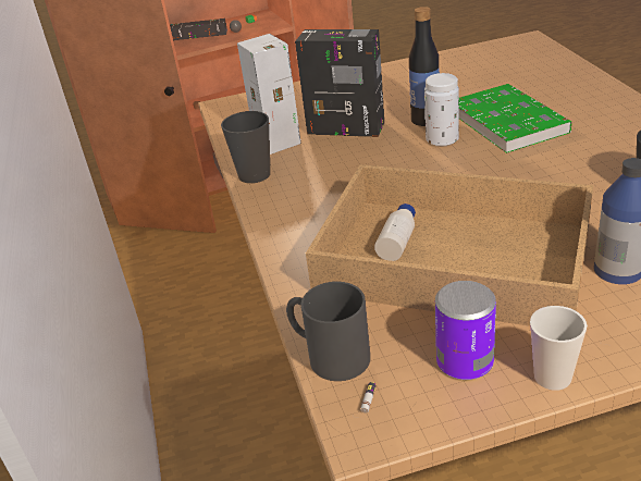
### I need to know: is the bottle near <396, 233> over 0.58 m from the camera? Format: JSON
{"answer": true}

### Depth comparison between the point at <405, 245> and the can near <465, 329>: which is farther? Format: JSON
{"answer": "point at <405, 245>"}

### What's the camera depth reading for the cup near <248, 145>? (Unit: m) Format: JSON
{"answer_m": 1.37}

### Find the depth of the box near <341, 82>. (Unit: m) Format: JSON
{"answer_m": 1.47}

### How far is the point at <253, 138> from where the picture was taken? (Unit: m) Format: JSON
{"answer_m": 1.36}

